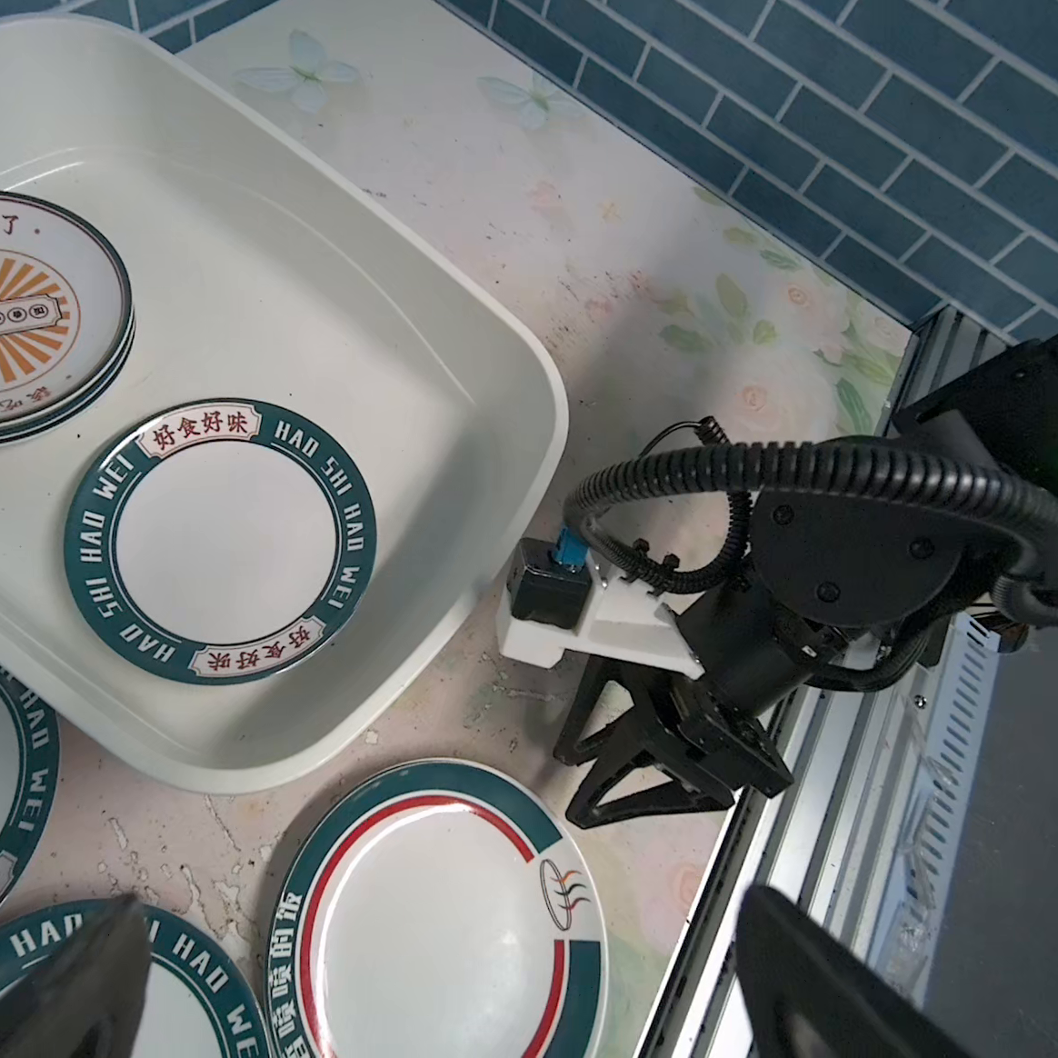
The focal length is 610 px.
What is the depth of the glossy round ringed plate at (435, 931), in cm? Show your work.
True span ≈ 17.8 cm
Edges: (275, 908), (599, 908)
Apparent span = 599 - 275 = 324 px
Depth = focal length × true span / apparent span = 610 × 17.8 / 324 = 33.5 cm
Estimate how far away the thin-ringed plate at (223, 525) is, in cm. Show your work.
True span ≈ 18.2 cm
Edges: (100, 635), (342, 447)
Apparent span = √((342 - 100)² + (635 - 447)²) = 306 px
Depth = focal length × true span / apparent span = 610 × 18.2 / 306 = 36.3 cm
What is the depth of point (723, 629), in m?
0.265
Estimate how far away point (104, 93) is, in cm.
44.0
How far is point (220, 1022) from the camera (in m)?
0.297
